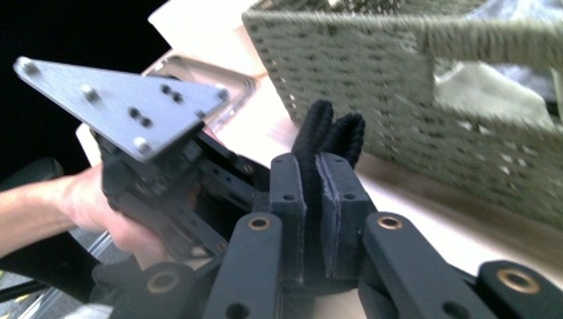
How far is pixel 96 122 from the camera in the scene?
0.132m

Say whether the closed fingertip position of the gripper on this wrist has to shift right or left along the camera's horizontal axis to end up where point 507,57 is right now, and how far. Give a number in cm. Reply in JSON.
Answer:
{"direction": "right", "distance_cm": 7.8}

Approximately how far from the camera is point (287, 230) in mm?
76

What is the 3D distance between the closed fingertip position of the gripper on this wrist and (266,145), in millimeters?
186

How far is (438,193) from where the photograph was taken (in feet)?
0.639

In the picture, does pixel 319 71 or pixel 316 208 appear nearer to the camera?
pixel 316 208

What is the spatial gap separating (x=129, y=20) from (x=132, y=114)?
1.281 meters

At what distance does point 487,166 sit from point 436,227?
4.9 cm

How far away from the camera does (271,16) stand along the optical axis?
19.6 cm

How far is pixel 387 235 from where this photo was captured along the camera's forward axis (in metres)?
0.064

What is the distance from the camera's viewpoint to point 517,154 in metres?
0.140

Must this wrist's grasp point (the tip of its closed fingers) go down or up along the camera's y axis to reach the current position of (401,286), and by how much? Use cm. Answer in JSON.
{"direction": "down", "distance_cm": 1.7}

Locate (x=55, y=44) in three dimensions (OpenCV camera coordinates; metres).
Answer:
(-0.828, -0.417, 1.049)

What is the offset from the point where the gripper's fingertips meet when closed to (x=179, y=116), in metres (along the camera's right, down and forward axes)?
(-0.060, -0.028, 0.034)

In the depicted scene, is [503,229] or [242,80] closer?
[503,229]

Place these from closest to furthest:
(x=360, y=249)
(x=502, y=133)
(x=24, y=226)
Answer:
(x=360, y=249) → (x=502, y=133) → (x=24, y=226)

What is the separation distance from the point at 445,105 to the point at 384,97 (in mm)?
37

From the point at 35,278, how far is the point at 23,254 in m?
0.060

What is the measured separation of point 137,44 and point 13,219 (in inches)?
46.13

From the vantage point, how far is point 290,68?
0.228 m

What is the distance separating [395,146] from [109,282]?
383 mm

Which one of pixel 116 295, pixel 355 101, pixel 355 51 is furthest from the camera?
pixel 116 295

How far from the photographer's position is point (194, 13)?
543 millimetres

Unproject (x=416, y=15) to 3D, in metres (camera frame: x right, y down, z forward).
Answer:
(0.152, -0.161, 0.322)

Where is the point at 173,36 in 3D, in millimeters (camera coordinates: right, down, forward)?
(-178, -201, 473)

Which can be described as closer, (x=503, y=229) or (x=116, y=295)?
(x=503, y=229)

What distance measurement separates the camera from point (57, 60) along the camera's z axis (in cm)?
107.0
